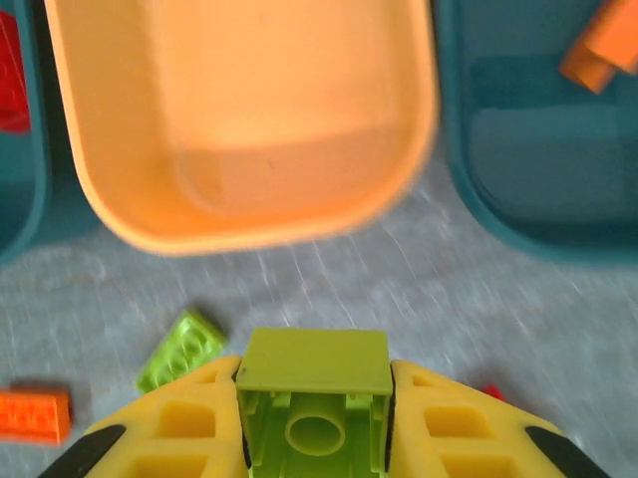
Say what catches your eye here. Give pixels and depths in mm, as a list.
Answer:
- lime green lego (313, 363): 83 mm
- orange tub (239, 129): 228 mm

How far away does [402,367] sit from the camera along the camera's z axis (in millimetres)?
85

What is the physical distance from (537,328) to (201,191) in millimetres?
204

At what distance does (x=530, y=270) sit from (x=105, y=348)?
0.892 ft

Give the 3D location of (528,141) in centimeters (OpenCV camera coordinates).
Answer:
(10.5, -4.8, 19.7)

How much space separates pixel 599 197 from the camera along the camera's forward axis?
193mm

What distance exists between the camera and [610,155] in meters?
0.190

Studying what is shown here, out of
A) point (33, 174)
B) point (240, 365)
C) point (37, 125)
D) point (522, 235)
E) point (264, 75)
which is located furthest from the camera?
point (33, 174)

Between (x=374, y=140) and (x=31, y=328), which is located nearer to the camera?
(x=374, y=140)

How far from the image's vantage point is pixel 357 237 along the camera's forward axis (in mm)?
222

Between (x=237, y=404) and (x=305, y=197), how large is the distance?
0.161m

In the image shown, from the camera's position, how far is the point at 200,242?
0.171m

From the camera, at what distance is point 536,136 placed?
0.196 m

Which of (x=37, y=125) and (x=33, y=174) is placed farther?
(x=33, y=174)

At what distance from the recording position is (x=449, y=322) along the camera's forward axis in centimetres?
21.5

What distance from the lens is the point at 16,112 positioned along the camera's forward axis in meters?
0.237

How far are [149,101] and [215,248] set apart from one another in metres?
0.115

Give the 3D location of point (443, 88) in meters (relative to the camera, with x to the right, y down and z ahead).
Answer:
(0.044, -0.055, 0.144)
